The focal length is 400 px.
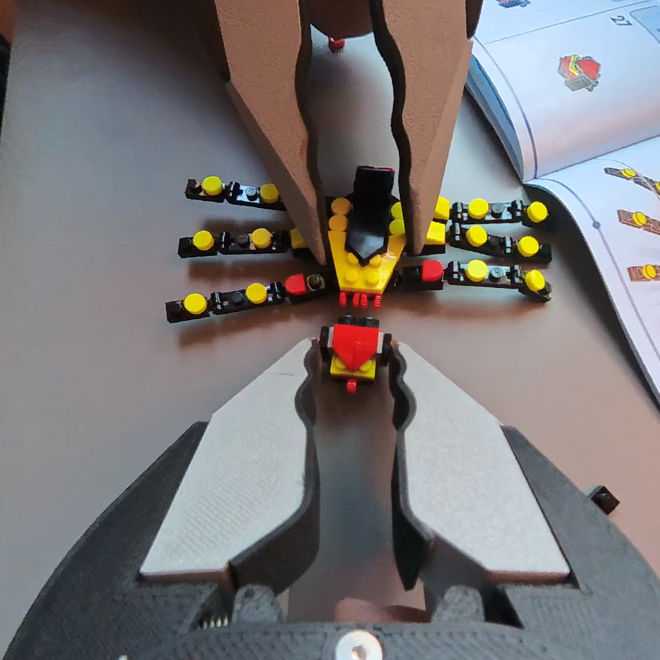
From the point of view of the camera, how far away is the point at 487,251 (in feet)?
0.551

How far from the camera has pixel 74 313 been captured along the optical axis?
0.183 m

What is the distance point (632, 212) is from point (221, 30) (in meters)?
0.162

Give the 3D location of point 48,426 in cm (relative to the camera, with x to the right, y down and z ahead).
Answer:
(-11.0, 4.0, 16.3)

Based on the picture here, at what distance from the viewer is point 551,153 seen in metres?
0.186

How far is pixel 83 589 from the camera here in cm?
5.8

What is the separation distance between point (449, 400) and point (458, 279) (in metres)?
0.073

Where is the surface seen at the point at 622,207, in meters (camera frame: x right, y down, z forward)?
(0.121, -0.048, 0.163)

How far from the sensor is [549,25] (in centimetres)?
20.5

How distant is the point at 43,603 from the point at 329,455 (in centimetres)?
10.0

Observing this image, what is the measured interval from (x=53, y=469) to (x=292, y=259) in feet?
0.416

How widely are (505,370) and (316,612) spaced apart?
0.113 metres

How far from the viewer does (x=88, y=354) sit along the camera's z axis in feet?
0.573

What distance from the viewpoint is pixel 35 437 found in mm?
162

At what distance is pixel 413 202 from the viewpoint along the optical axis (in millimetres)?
146

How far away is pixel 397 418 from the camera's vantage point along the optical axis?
11.1 cm

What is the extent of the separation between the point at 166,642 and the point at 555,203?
0.679 feet

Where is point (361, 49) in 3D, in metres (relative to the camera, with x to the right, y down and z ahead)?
(0.019, -0.145, 0.233)
